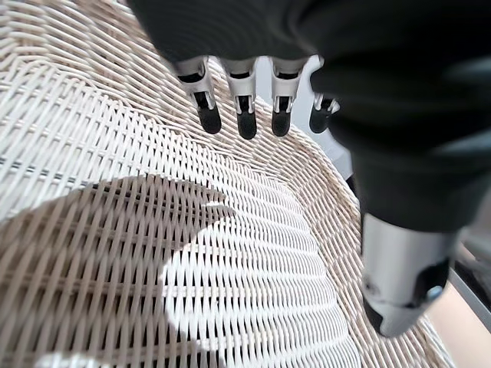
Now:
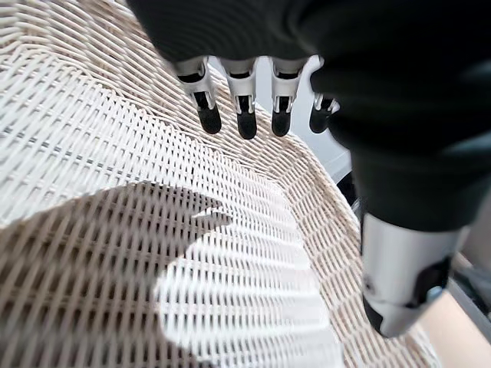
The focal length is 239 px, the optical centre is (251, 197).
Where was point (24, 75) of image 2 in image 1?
[25, 95]
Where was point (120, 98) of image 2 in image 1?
[127, 109]
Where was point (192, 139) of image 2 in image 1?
[204, 147]
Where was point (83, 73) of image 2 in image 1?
[87, 84]
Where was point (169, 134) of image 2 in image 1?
[181, 144]
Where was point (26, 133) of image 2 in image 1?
[36, 165]
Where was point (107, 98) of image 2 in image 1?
[115, 111]
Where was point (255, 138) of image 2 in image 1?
[265, 140]
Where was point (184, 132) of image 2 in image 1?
[195, 140]
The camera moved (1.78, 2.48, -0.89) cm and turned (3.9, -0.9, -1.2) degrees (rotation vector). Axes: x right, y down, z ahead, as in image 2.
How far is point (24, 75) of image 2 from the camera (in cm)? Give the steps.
In image 1: (25, 95)
Lens distortion: small
Corrected for the turn = (25, 95) rotated by (-3.9, 0.9, 1.2) degrees = (40, 111)
Disparity in y = 111 − 75 = 36 px
Pixels from centre = 111 − 197 = -86 px
Depth = (focal length × move down − pixels from centre × move ahead) / disparity = (239 × 2.48 − (-86) × (-0.89)) / 36 = (592.72 − 76.54) / 36 = 516.18 / 36 = 14.3 cm
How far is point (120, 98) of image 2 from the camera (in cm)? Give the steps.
In image 1: (127, 109)
Lens distortion: small
Corrected for the turn = (127, 109) rotated by (-3.9, 0.9, 1.2) degrees = (136, 125)
Disparity in y = 125 − 98 = 27 px
Pixels from centre = 125 − 197 = -72 px
Depth = (focal length × move down − pixels from centre × move ahead) / disparity = (239 × 2.48 − (-72) × (-0.89)) / 27 = (592.72 − 64.08) / 27 = 528.64 / 27 = 19.6 cm
